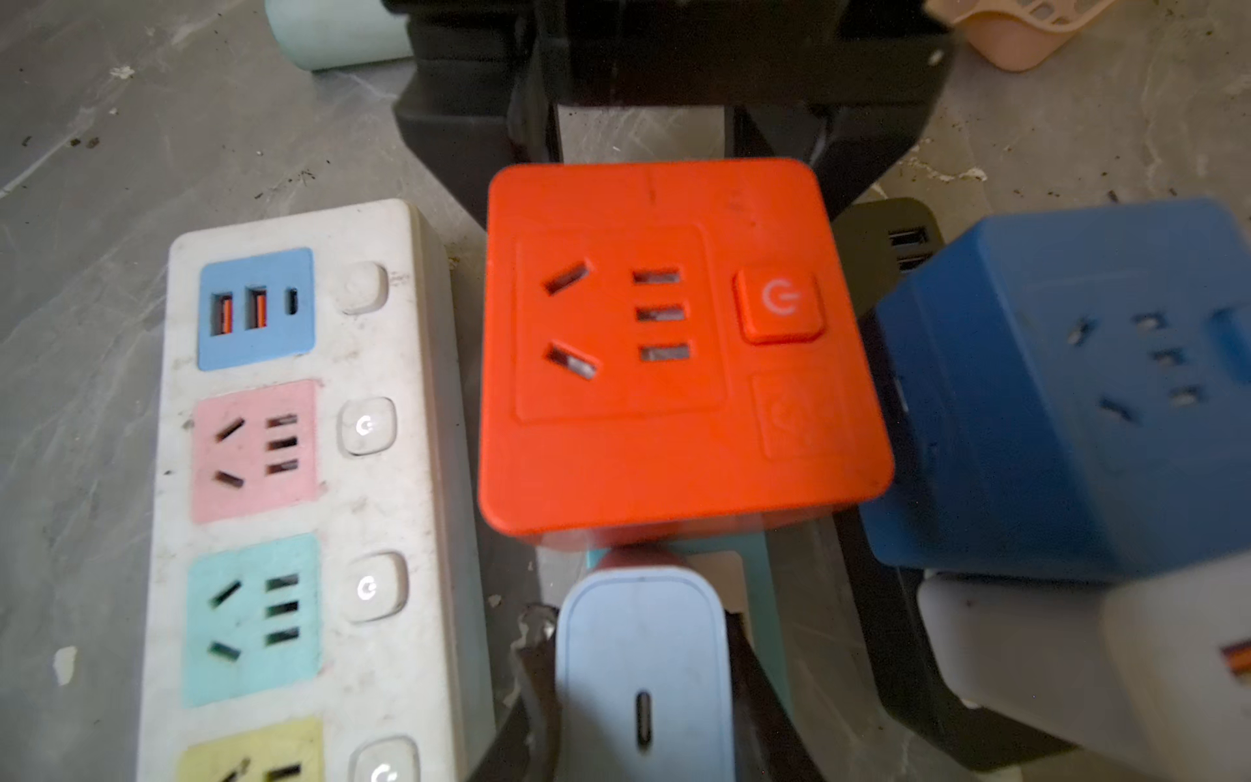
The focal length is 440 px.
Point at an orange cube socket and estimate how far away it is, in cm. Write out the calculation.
Location: (677, 352)
Edge pixels: (483, 359), (862, 348)
Size in pixels = sqrt((862 - 483)^2 + (359 - 348)^2) = 379 px
True size: about 6.2 cm
Distance = focal length * true size / size in pixels = 440 * 6.2 / 379 = 7.2 cm
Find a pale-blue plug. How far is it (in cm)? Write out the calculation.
Location: (644, 710)
Edge pixels: (556, 674), (729, 672)
Size in pixels = sqrt((729 - 556)^2 + (674 - 672)^2) = 173 px
True size: about 2.9 cm
Distance = focal length * true size / size in pixels = 440 * 2.9 / 173 = 7.4 cm
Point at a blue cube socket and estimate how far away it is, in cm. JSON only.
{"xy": [1083, 378], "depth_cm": 7.1}
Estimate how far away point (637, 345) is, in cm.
7.1
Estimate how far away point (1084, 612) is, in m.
0.08
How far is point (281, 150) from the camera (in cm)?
18.6
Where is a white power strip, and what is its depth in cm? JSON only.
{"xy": [420, 502], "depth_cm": 12.3}
